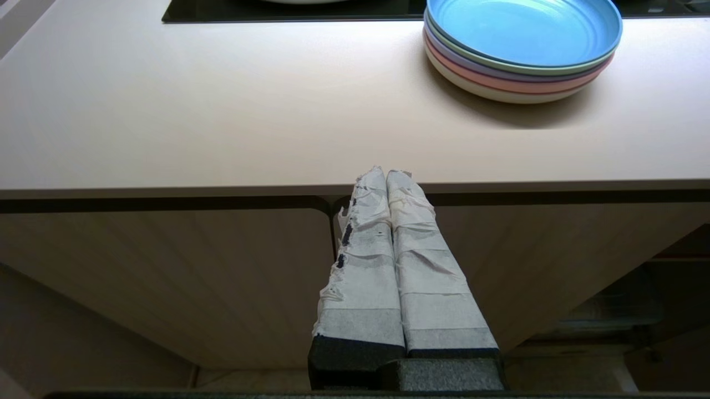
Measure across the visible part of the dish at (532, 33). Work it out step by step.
Actual span ≈ 18.0 cm
Edges: (441, 33), (620, 33)
Apparent span = 620 − 441 = 179 px
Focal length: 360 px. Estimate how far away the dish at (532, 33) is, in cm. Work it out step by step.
Distance = focal length × actual span / apparent span = 360 × 18.0 / 179 = 36.2 cm
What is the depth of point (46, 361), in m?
0.56
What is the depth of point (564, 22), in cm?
41.0
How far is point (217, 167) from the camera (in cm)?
33.4
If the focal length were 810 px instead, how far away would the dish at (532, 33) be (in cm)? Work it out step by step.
Distance = focal length × actual span / apparent span = 810 × 18.0 / 179 = 81.5 cm
